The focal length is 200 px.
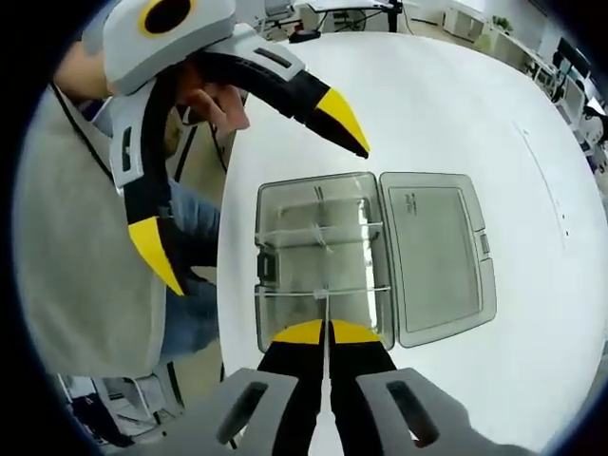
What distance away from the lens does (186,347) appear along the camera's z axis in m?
0.253

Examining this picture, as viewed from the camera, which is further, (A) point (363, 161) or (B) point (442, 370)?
(A) point (363, 161)

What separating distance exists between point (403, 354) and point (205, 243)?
1.464ft

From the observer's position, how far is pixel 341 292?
0.650 ft

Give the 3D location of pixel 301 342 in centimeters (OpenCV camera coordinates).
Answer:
(-0.8, 4.9, 7.9)

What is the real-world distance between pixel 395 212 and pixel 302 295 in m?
0.128

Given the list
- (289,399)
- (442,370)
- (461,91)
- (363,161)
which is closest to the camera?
(289,399)

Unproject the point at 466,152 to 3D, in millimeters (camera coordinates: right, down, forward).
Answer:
(219, -117, 222)

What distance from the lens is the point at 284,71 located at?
3.47 inches

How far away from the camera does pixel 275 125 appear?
282 millimetres

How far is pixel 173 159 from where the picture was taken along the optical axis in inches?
48.52

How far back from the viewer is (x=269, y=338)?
16.1 cm

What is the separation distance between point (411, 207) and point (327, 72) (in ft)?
1.100

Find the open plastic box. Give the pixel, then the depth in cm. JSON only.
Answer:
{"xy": [318, 256], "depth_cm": 21.2}

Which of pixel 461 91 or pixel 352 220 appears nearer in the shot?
pixel 352 220

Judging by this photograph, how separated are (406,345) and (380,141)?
0.800 ft

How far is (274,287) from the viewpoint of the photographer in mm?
194

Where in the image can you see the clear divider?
(326,310)

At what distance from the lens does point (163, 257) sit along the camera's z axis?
79 mm
